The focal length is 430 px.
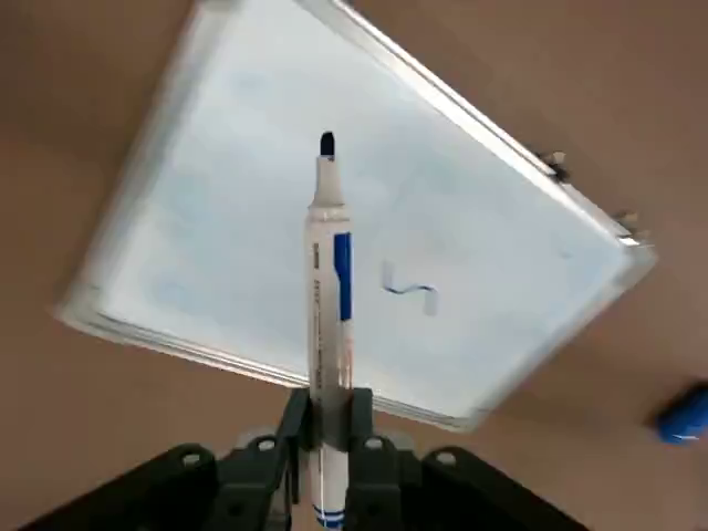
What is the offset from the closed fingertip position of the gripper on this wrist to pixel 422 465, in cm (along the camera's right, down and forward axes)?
(2.5, -0.2, -4.9)

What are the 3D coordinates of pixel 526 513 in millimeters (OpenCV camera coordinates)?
(33, 47, 83)

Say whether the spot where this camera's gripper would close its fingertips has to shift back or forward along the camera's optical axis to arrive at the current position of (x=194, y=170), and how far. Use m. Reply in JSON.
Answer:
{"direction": "forward", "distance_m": 0.124}

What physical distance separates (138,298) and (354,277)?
16.8cm

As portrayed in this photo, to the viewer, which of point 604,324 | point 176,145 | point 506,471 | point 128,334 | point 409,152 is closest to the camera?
point 176,145

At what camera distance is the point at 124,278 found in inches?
12.31

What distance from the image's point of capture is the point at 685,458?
0.714 meters

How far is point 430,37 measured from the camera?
27.2 centimetres

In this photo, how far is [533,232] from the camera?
370 millimetres

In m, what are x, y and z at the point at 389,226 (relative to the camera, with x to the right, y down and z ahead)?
(0.027, -0.036, 0.337)

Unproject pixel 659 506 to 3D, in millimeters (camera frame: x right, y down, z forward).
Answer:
(580, 447, 813)

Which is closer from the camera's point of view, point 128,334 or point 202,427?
point 128,334

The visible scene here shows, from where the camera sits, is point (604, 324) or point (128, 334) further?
point (604, 324)

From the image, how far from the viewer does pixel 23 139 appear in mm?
259

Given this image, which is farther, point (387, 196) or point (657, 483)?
point (657, 483)

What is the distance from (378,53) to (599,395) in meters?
0.510

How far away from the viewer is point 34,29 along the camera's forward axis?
0.231m

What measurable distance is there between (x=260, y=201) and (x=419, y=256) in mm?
138

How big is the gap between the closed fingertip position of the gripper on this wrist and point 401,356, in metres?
0.278

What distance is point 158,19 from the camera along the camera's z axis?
239 mm

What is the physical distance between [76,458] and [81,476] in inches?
1.17

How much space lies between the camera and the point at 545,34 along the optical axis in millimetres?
286

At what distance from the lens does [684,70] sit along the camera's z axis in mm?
318

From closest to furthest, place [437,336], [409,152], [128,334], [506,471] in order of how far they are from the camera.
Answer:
1. [409,152]
2. [128,334]
3. [437,336]
4. [506,471]

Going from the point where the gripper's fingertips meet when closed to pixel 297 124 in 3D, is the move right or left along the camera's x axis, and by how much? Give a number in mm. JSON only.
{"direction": "left", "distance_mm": 30}

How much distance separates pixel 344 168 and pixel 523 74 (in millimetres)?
142

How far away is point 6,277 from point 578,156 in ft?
1.442
